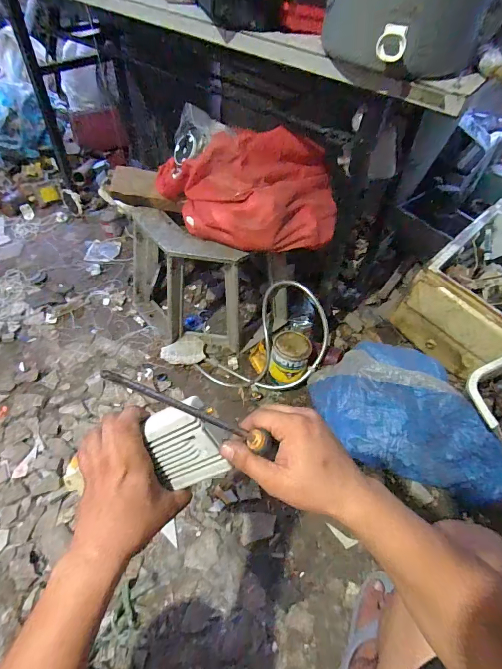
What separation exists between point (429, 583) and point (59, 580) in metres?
0.293

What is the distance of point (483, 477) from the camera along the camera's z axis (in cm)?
73.7

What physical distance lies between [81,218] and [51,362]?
67.5 centimetres

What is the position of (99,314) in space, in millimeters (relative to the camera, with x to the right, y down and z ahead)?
(-486, -64, 1135)

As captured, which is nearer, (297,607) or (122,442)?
(122,442)

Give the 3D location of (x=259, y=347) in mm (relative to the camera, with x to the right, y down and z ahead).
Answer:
(26, 39, 1056)

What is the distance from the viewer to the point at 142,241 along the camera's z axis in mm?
946

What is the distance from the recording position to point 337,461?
0.986ft

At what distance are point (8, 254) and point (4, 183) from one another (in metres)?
0.472

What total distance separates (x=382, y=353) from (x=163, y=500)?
25.57 inches

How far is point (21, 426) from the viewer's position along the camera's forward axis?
873mm

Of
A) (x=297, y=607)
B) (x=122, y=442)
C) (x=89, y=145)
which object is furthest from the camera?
(x=89, y=145)

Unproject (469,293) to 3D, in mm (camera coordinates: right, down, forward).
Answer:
(547, -104, 885)

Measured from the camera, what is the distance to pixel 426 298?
947mm

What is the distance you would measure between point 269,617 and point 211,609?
0.365 feet

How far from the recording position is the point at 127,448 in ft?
1.080

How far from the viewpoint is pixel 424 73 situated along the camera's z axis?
530 mm

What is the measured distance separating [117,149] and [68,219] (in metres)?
0.334

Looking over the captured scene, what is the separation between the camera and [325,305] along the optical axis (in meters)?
1.158

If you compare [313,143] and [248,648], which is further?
[313,143]

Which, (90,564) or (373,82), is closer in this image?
(90,564)

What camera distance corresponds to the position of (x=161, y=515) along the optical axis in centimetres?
33.6

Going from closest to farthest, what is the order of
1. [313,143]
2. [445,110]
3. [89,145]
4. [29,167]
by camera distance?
[445,110], [313,143], [89,145], [29,167]
